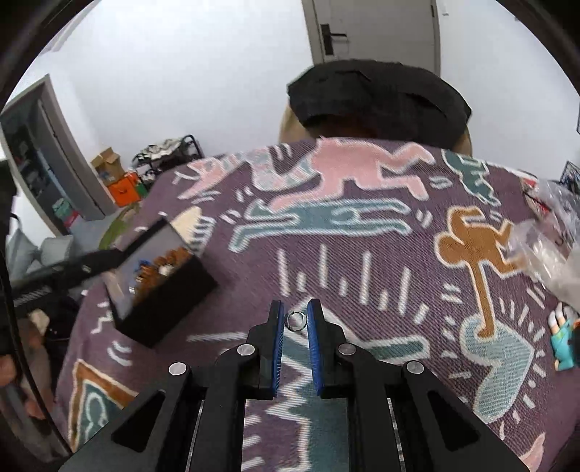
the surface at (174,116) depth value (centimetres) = 140.0
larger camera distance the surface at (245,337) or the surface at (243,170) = surface at (243,170)
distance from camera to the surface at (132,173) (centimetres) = 174.6
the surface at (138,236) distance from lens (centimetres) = 23.7
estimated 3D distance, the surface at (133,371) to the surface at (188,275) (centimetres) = 14.3
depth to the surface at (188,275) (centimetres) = 20.2
